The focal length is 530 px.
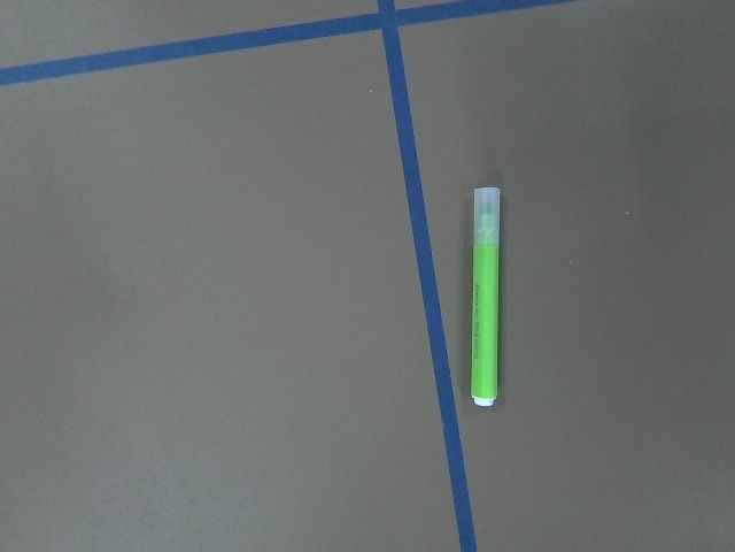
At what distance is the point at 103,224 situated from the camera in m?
0.333

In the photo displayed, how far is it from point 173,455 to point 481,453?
0.197 meters

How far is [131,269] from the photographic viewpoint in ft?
1.099

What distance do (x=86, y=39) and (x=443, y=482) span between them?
0.358 m

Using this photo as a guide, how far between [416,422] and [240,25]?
27.3 cm

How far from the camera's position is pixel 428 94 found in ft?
1.100

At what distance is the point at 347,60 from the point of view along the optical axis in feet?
1.093

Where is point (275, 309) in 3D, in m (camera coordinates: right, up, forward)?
(-0.059, -0.020, 0.338)

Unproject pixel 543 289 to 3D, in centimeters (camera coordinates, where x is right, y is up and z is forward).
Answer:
(11.3, -0.7, 34.2)

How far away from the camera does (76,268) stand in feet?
1.096

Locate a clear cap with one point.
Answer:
(487,216)

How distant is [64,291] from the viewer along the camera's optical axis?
33.5 cm

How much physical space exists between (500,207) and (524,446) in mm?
155

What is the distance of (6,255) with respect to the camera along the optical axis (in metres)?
0.333

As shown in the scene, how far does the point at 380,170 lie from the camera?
33.6 centimetres
